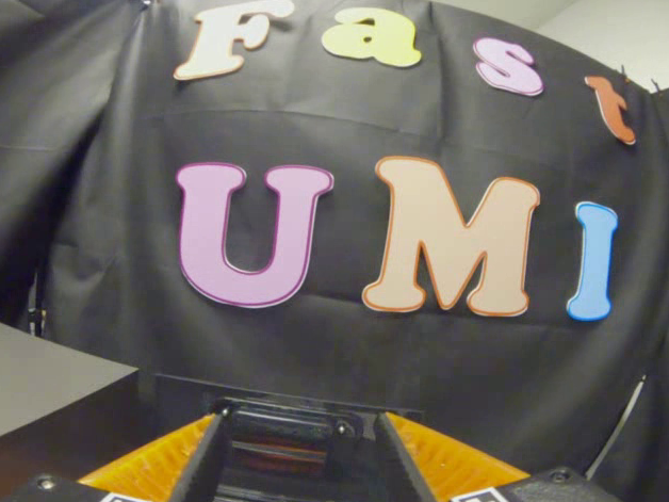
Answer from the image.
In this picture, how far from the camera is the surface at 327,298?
619 millimetres
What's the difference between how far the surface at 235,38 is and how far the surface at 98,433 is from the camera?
362 millimetres
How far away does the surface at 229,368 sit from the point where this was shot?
617 millimetres
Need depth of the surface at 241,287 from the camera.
621 millimetres
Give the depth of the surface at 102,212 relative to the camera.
639 millimetres
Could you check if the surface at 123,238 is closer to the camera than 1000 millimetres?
Yes
